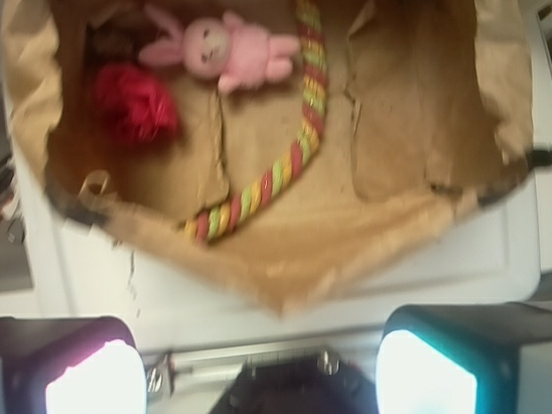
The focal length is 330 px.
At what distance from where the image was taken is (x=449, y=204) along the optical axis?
0.476 feet

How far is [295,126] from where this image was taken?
10.46 inches

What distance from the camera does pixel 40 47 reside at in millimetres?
140

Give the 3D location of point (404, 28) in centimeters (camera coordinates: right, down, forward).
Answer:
(9.8, -13.6, 25.8)

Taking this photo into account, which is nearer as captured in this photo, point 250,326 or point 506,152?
point 506,152

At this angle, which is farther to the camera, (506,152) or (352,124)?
(352,124)

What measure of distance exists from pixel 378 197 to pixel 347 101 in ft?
0.261

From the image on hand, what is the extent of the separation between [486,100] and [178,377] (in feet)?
0.946

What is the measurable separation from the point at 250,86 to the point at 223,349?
210mm

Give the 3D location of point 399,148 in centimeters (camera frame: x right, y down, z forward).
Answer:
(9.6, -4.5, 26.6)

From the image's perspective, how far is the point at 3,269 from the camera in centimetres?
30.6

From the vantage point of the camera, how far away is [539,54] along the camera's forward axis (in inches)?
10.71

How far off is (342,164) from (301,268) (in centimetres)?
10.4

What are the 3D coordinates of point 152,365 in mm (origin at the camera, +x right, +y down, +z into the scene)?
(-103, 133, 264)

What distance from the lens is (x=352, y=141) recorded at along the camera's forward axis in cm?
26.6

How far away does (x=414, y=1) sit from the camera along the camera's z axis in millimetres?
250

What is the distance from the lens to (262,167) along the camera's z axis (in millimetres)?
263

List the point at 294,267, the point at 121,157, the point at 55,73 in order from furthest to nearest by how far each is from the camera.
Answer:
the point at 121,157
the point at 294,267
the point at 55,73

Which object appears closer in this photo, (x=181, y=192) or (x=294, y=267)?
(x=294, y=267)

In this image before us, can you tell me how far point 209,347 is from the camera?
0.268 m

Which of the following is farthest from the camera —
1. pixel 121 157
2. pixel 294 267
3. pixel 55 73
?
pixel 121 157

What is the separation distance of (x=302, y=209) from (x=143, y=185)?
12.6 centimetres

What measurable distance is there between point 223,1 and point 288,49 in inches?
2.65
